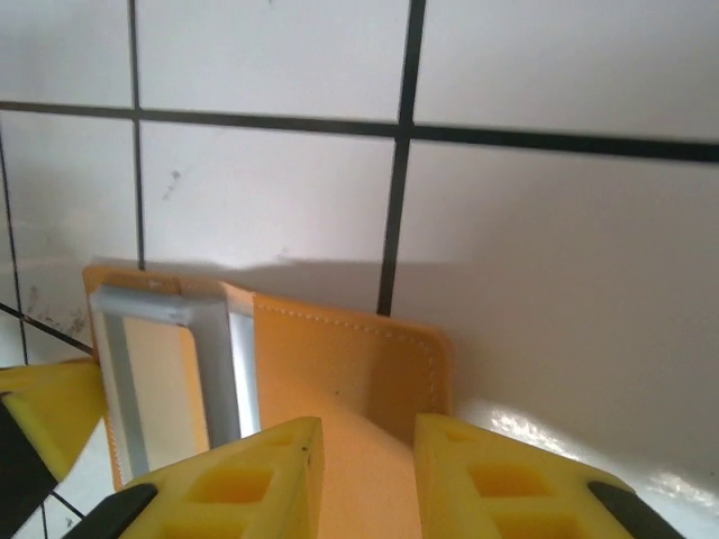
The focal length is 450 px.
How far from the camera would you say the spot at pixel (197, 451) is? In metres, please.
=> 0.144 m.
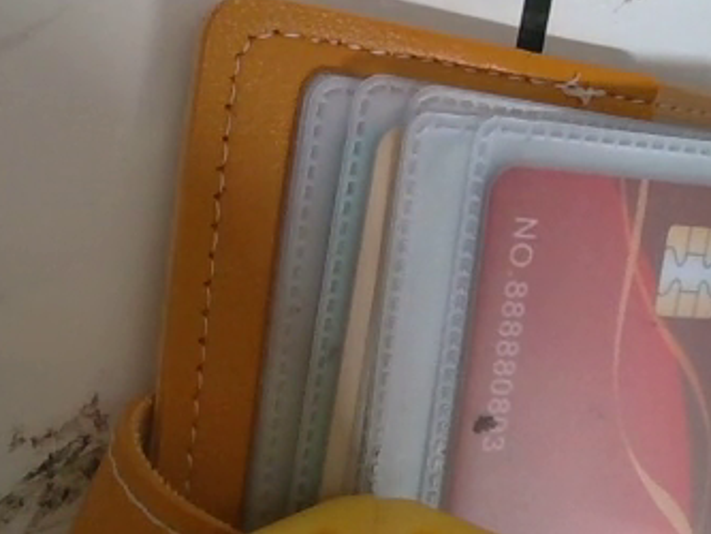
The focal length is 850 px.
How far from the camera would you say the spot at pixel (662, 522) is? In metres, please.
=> 0.105 m.
